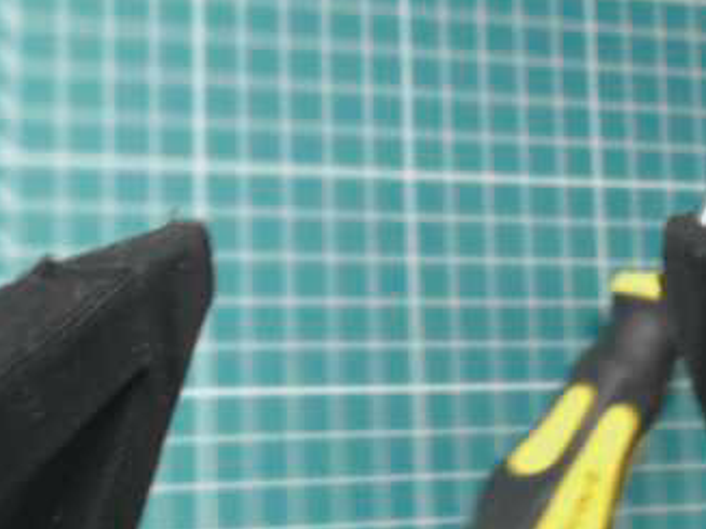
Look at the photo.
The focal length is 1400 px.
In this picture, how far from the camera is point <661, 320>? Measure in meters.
0.320 m
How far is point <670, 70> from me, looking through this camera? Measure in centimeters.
33.5 cm
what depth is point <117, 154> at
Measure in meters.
0.293 m
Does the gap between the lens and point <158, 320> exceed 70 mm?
yes
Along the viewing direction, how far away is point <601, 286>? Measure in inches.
12.8 in
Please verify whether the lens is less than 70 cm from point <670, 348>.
yes
